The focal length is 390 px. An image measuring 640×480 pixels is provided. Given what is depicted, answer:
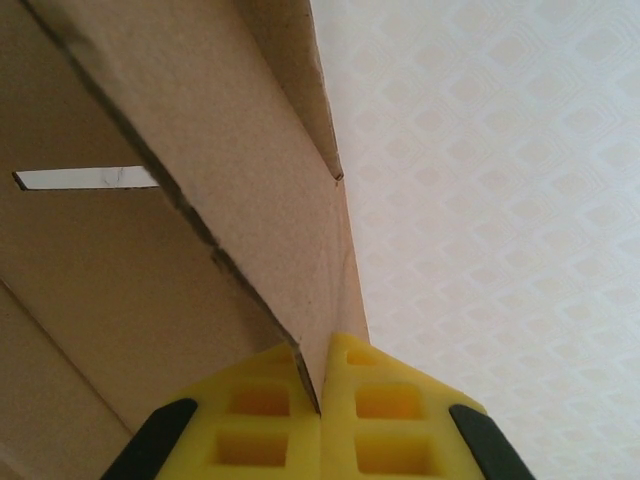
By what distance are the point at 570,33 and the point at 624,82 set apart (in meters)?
0.063

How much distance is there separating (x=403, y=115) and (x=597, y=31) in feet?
0.591

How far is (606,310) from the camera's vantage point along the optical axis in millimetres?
440

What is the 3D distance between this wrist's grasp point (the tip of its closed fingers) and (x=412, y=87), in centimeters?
38.3

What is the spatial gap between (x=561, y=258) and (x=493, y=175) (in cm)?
12.3

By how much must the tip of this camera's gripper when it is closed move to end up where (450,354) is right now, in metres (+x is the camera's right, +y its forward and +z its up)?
(0.192, 0.476, -0.140)

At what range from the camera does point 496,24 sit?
35.6cm

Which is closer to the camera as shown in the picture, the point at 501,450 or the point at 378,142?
the point at 501,450

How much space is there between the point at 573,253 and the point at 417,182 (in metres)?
0.186

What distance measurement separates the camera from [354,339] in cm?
9.0

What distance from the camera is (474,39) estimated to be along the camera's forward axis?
36.9 cm

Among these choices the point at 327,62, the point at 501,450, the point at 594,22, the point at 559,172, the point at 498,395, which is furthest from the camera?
the point at 498,395

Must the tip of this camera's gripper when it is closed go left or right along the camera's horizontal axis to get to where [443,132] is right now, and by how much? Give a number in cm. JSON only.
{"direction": "right", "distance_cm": 13.4}

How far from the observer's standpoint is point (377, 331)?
0.612 meters

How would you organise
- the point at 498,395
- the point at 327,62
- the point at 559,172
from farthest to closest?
the point at 498,395, the point at 327,62, the point at 559,172

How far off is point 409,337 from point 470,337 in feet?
0.292

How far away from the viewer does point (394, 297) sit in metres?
0.563

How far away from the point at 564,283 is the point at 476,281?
9.6cm

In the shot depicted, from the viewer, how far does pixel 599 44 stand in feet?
1.091

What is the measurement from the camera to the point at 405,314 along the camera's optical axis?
57.1 centimetres

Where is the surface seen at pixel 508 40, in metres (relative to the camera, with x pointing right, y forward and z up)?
(0.175, 0.358, 0.183)

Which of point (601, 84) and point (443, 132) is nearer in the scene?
point (601, 84)

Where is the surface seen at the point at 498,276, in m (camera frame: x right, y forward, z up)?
(0.221, 0.478, -0.047)

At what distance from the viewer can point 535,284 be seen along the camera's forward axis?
0.462 m

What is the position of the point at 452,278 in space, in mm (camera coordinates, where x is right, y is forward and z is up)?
(174, 507, -52)

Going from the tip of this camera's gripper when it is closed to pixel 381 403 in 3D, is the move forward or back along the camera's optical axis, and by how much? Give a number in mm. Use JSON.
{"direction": "back", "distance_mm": 23}

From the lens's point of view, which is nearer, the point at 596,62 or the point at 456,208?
the point at 596,62
